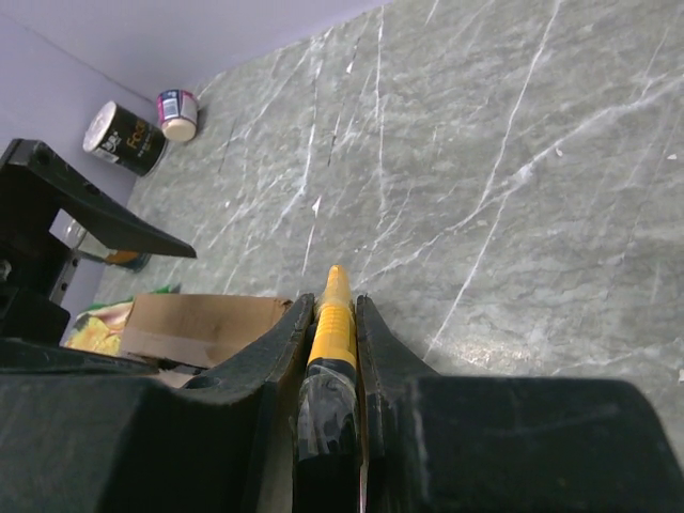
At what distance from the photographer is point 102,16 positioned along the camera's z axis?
68.3 cm

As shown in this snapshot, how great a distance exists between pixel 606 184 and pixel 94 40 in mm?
839

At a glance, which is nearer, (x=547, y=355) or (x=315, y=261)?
(x=547, y=355)

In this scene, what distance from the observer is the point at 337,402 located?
8.5cm

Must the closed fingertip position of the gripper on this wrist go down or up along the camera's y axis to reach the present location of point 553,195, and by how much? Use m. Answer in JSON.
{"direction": "up", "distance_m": 0.067}

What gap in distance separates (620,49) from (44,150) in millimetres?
437

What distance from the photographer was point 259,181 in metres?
0.580

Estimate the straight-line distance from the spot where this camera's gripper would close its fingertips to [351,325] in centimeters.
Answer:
3.2

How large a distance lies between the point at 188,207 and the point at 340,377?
2.096 feet

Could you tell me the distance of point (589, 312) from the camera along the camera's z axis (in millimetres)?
298

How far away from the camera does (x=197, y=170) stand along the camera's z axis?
69.4cm

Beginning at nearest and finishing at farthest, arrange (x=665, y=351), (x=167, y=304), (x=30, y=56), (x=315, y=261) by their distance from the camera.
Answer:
1. (x=665, y=351)
2. (x=167, y=304)
3. (x=315, y=261)
4. (x=30, y=56)

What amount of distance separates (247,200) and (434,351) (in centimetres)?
34.9

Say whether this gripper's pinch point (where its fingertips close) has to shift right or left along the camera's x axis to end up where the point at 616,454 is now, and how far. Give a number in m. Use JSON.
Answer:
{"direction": "right", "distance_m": 0.025}

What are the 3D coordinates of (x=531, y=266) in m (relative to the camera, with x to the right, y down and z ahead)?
(0.144, 0.010, 0.331)

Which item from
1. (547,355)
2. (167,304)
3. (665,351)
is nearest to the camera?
(665,351)

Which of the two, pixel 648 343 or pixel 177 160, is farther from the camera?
pixel 177 160

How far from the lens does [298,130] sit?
0.566m

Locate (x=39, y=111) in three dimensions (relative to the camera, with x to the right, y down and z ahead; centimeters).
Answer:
(-54.7, -25.1, 73.1)

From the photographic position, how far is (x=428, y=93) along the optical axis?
0.455 m

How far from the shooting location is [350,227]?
1.496ft

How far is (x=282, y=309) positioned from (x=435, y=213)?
0.626ft

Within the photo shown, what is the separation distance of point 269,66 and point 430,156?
1.233ft

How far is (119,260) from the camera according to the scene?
2.165 ft

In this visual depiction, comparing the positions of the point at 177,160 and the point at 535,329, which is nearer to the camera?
the point at 535,329

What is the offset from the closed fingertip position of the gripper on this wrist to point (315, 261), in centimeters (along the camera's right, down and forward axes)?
(-3.3, -1.1, 32.0)

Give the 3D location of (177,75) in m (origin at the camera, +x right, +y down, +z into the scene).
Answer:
(-0.331, -0.344, 0.801)
